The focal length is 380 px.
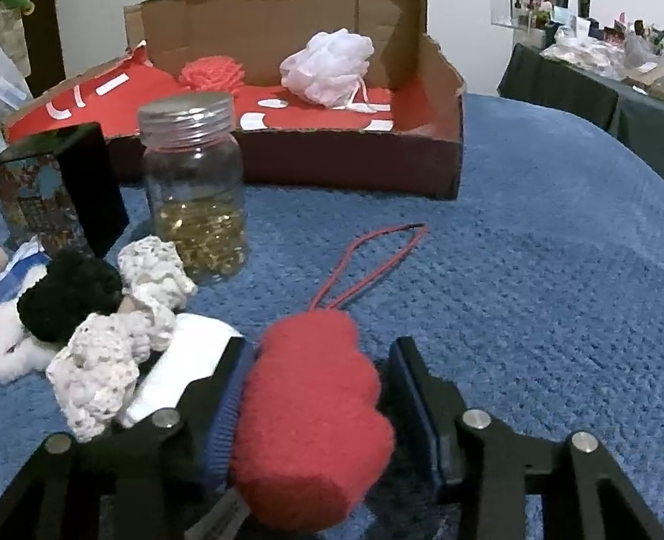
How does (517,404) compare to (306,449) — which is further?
(517,404)

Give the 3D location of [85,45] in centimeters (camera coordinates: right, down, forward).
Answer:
(-103.5, -93.4, 113.6)

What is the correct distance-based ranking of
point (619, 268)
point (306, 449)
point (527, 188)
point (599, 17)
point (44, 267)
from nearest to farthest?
point (306, 449) → point (44, 267) → point (619, 268) → point (527, 188) → point (599, 17)

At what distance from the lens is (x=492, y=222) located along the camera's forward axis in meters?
0.20

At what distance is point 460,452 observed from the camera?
71mm

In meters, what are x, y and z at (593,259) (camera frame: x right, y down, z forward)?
(0.143, -0.004, 0.171)

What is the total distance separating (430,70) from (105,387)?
30.8 centimetres

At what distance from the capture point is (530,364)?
126 millimetres

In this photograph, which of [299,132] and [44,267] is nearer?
[44,267]

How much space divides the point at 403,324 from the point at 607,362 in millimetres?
89

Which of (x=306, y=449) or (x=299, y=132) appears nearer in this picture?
(x=306, y=449)

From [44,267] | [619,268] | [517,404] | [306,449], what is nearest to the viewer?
[306,449]

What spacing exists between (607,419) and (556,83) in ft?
3.22

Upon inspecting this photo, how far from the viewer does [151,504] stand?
5.1cm

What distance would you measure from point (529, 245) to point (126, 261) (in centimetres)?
18.9

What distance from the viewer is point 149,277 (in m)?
0.12

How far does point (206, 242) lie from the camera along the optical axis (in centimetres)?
15.3

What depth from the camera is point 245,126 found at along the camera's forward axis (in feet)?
0.98

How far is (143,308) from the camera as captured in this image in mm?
110

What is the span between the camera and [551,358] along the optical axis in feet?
0.42

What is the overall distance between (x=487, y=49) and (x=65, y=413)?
55.07 inches

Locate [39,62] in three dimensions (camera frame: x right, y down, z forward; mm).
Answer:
(-1196, -835, 1031)

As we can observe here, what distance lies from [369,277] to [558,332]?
0.09m
